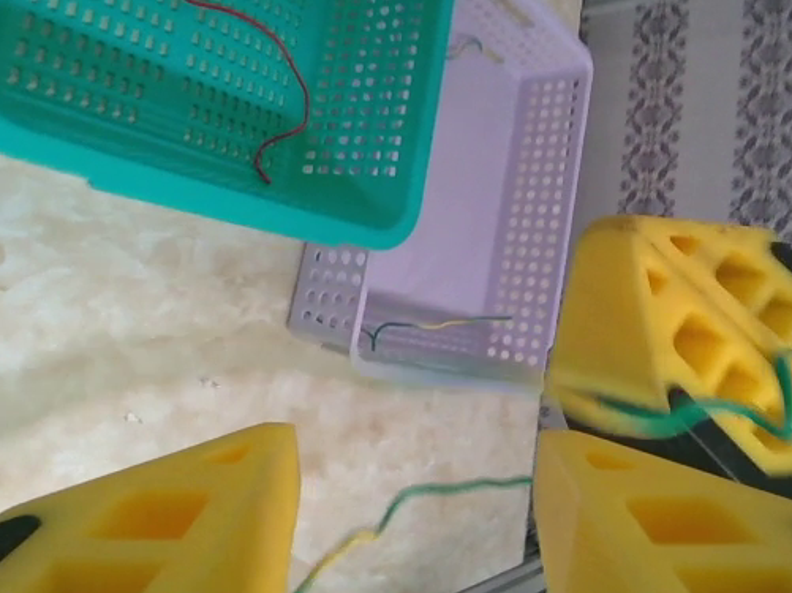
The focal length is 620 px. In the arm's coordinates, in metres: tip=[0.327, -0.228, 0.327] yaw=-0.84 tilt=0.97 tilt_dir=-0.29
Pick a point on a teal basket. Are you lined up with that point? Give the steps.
Teal basket: at (73, 62)
Where the gripper would land if it went straight down: left of the image
Gap right in the image ≈ 0.071 m
Gap up in the image ≈ 0.124 m
Image right, in the arm's axes = (cos(yaw), sin(yaw)) = (cos(-0.84), sin(-0.84)) = (0.667, -0.745)
Image up, in the arm's axes = (-sin(yaw), cos(yaw)) = (0.745, 0.667)
Move = gap right × image right + gap up × image up = 0.071 × (0.667, -0.745) + 0.124 × (0.745, 0.667) = (0.140, 0.030) m
Goal = tip + move = (0.327, -0.228) + (0.140, 0.030) = (0.467, -0.198) m
Distance to move = √(0.140² + 0.030²) = 0.143 m
Lined up (within 0.02 m)? 0.143 ≥ 0.02, so no
